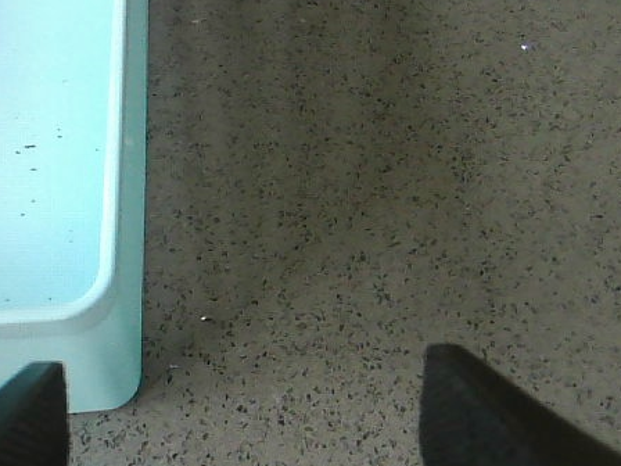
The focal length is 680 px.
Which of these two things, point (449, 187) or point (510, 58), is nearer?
point (449, 187)

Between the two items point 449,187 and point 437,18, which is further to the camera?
point 437,18

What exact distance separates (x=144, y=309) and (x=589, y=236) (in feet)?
0.659

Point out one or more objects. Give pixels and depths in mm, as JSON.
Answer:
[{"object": "blue box", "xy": [117, 199], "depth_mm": 196}]

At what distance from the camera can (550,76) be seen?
1.220 ft

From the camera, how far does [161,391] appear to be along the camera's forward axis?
0.270 m

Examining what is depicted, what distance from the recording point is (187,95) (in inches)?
14.08

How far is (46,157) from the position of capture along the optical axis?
0.329 metres

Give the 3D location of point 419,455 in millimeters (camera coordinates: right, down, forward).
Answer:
(41, 84, 262)

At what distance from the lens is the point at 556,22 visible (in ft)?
1.295

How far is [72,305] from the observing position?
177mm

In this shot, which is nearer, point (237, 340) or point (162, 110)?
point (237, 340)

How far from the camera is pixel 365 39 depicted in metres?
0.384

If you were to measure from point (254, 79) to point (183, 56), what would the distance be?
4.4 cm

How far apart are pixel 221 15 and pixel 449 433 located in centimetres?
33.6

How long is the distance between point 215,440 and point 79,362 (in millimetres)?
74

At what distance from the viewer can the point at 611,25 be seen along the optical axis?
15.52 inches

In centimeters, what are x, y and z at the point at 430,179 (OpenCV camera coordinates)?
(5.8, -2.6, 33.2)
